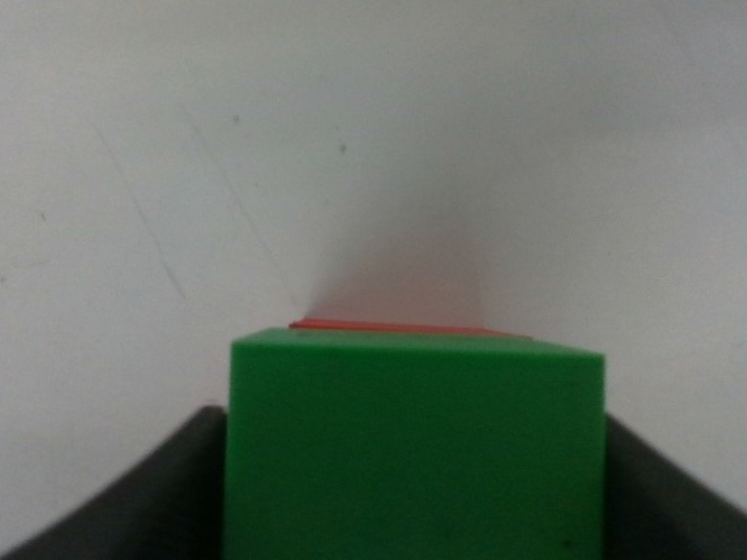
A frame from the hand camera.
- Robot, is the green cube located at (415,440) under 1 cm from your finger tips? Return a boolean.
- false
